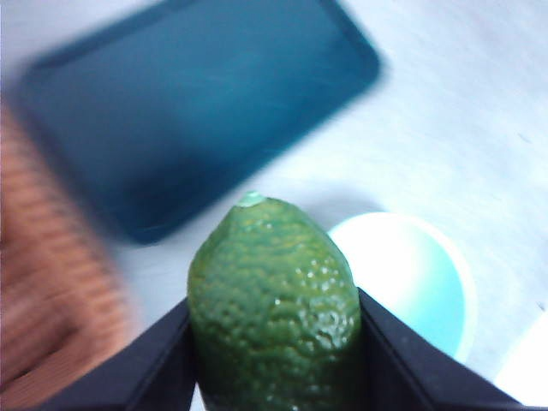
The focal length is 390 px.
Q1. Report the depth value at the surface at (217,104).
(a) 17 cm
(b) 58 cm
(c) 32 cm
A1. c

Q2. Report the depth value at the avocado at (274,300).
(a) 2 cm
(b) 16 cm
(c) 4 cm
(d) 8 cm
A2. d

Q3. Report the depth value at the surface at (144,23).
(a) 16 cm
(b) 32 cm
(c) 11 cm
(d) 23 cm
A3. b

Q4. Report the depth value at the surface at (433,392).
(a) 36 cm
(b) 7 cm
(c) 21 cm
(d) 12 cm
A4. b

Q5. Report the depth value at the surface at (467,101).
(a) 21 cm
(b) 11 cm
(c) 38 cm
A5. c

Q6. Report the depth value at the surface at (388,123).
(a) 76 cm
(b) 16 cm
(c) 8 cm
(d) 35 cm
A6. d

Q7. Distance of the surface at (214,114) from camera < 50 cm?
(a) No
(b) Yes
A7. b

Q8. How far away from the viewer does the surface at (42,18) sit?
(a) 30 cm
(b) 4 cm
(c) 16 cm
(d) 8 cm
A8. a

